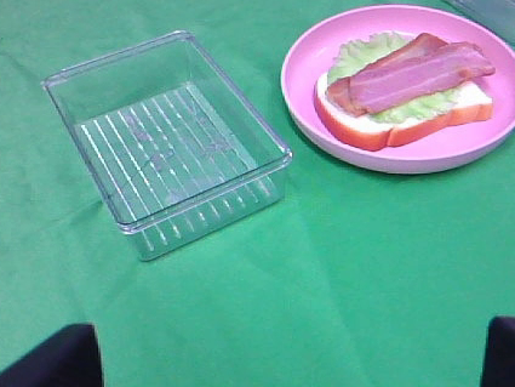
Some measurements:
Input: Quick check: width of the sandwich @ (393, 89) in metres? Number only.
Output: 0.156
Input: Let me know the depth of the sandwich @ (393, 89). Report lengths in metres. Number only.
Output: 0.504
